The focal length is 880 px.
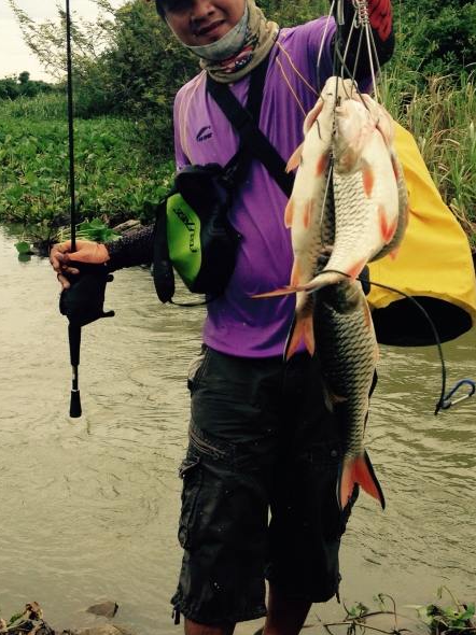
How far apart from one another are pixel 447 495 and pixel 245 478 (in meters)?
1.97

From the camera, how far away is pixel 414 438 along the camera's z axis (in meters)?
4.65

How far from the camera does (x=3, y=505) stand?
13.3 feet

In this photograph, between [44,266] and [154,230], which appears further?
[44,266]

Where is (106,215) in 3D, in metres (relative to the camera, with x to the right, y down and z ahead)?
(-1.60, -1.23, 10.76)

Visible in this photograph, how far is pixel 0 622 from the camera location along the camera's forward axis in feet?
9.35

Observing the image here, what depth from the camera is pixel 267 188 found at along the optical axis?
2351mm

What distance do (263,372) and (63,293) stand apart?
66cm

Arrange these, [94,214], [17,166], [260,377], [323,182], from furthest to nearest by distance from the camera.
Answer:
[17,166]
[94,214]
[260,377]
[323,182]

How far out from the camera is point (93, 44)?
15.2 meters

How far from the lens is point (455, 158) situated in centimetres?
835

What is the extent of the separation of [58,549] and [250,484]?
1649mm

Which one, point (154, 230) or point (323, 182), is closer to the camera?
point (323, 182)

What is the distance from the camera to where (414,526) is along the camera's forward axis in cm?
374

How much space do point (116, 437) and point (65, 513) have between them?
816 millimetres

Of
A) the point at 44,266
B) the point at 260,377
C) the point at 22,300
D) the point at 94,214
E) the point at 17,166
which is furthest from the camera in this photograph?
the point at 17,166

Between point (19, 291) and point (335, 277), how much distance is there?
22.5ft

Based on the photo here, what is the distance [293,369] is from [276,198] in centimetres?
46

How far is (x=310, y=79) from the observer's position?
239cm

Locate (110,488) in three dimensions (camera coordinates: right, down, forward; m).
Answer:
(-0.60, 0.81, 4.20)

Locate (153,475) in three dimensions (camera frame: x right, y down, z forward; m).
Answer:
(-0.41, 0.76, 4.30)

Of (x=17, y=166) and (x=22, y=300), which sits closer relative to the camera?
(x=22, y=300)

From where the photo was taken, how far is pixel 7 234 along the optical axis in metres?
11.4
